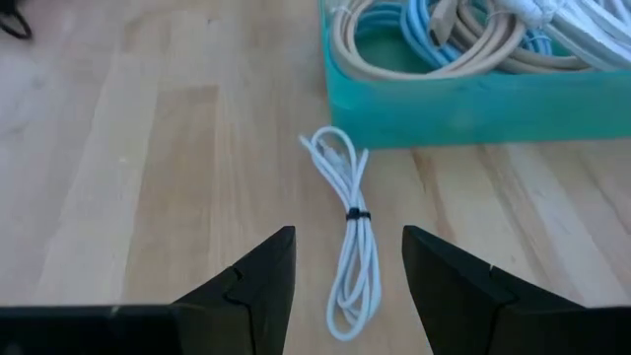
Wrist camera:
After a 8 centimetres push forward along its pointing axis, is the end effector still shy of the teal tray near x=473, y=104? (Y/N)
Y
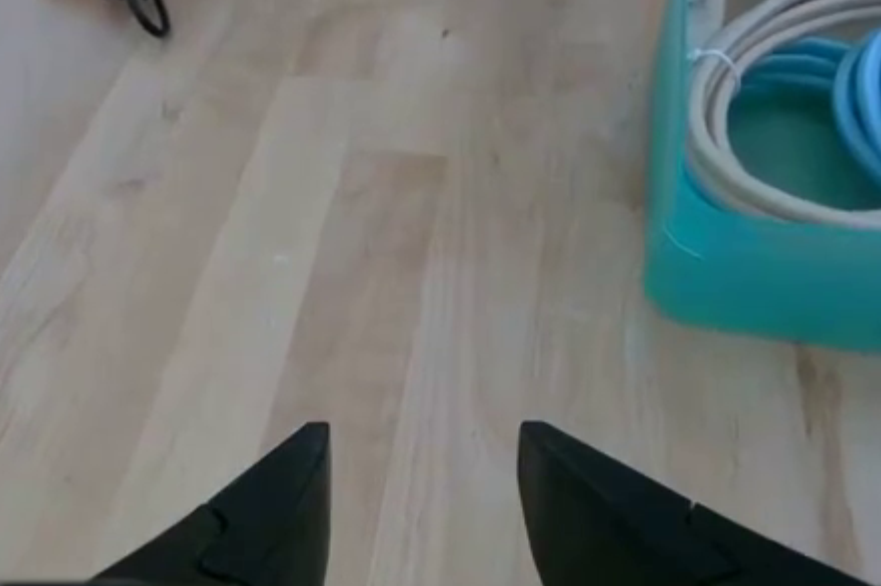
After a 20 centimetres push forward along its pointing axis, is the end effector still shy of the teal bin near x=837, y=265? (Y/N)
N
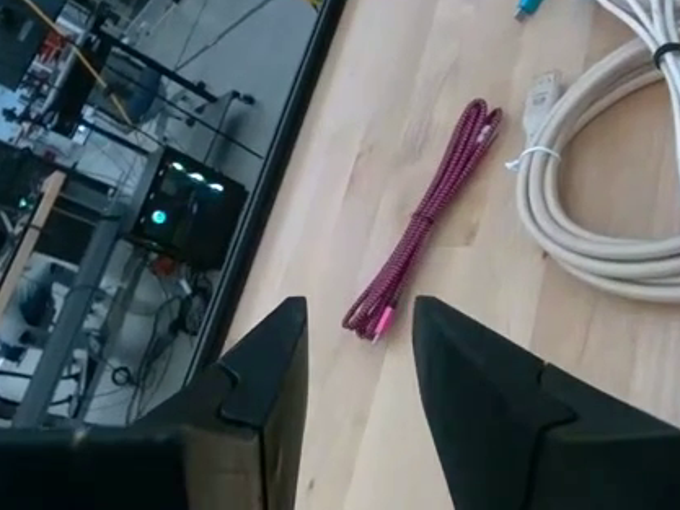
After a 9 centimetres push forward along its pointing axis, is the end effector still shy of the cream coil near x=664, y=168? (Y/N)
Y
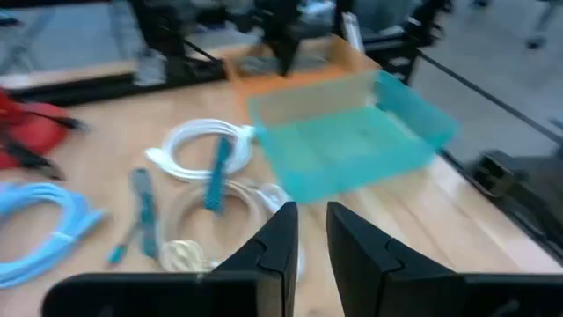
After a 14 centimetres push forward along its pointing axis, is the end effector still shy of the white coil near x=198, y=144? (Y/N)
Y
